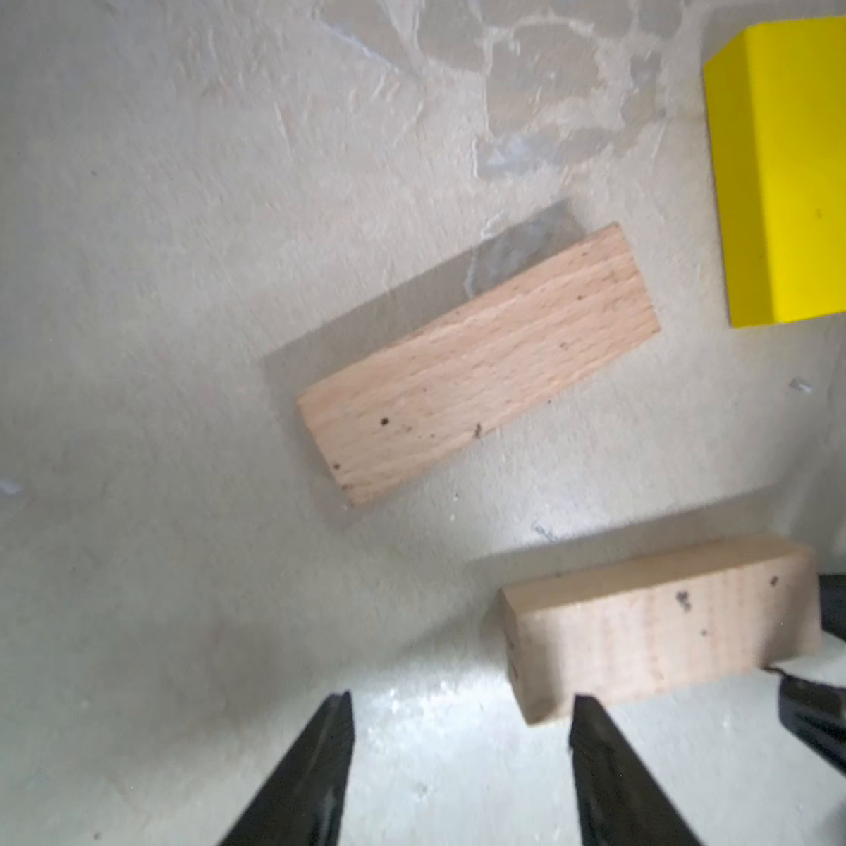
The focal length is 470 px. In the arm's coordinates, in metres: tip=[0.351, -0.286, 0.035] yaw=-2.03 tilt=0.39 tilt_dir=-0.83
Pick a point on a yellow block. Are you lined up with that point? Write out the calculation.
Yellow block: pixel (787, 80)
Where the gripper would land: (445, 623)
Error right in the picture: about 0.075 m
Error up in the picture: about 0.116 m
Picture right, in the arm's axes = (cos(yaw), sin(yaw)) = (cos(-2.03), sin(-2.03)) = (-0.443, -0.896)
Picture up, in the arm's axes = (-sin(yaw), cos(yaw)) = (0.896, -0.443)
Move = error right * picture right + error up * picture up = 0.075 * (-0.443, -0.896) + 0.116 * (0.896, -0.443) = (0.071, -0.119) m
Goal = tip + move = (0.351, -0.286) + (0.071, -0.119) = (0.422, -0.405) m
Length of the move = sqrt(0.071^2 + (-0.119)^2) = 0.139 m
Lined up (within 0.02 m)? 0.139 >= 0.02, so no
